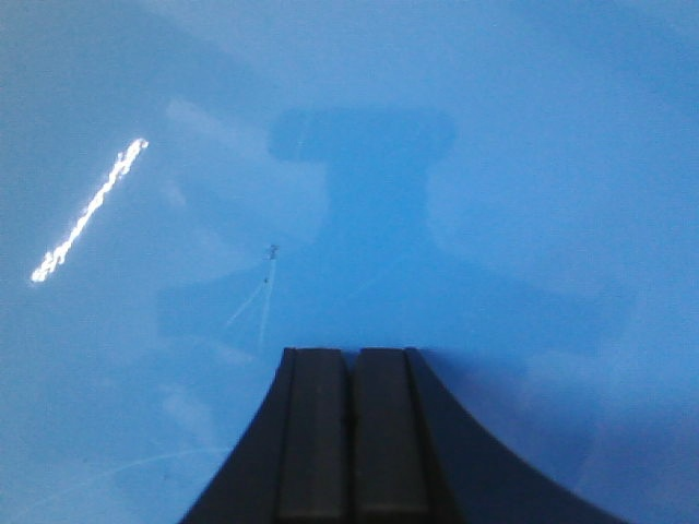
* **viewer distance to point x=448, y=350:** 4.6 in
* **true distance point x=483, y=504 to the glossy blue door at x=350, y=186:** 2.9 in
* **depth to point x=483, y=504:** 2.5 in
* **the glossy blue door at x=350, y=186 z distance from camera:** 4.7 in
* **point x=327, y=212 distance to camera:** 4.7 in
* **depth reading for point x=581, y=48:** 4.4 in
